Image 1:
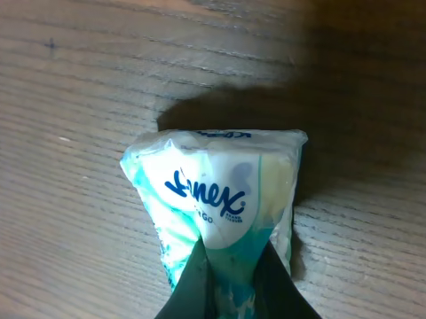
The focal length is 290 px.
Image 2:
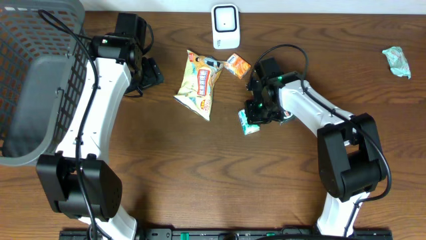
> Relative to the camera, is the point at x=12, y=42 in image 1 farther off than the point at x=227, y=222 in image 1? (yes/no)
yes
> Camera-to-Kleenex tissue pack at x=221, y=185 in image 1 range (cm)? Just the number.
7.1
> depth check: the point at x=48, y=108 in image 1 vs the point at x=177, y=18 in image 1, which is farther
point at x=48, y=108 in image 1
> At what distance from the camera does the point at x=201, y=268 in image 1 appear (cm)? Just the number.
7.3
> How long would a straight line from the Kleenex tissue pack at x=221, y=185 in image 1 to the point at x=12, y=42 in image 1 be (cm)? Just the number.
9.6
